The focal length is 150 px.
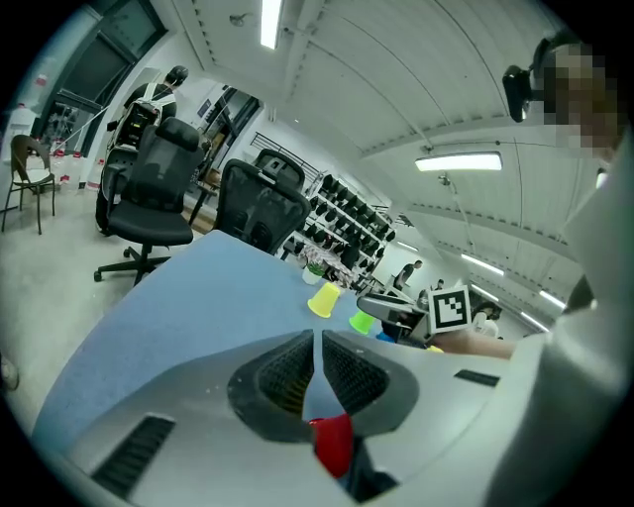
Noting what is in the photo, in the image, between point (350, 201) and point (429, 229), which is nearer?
point (350, 201)

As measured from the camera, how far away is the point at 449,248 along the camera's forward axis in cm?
363.6

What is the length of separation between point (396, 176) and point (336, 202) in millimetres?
1619

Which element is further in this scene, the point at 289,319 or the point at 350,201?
the point at 350,201

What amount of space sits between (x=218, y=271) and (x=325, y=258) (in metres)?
1.778

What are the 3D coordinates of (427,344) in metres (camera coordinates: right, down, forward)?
(0.178, 0.140, 0.184)

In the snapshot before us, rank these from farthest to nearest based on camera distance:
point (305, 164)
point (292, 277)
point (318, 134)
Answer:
1. point (305, 164)
2. point (318, 134)
3. point (292, 277)

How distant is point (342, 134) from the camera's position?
259.2cm

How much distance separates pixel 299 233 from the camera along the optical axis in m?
2.505

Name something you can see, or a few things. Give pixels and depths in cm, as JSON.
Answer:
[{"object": "green cup", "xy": [362, 322], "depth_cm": 41.4}]

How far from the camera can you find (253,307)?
0.888ft

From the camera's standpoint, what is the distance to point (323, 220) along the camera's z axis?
256.4 cm

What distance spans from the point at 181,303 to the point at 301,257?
7.455ft

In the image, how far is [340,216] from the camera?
2.608 m

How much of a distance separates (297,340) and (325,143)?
3.659 m

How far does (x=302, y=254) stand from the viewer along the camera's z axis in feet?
8.000

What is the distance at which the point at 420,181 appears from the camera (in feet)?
7.993

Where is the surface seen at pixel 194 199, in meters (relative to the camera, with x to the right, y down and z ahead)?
(-2.414, -1.139, 2.418)
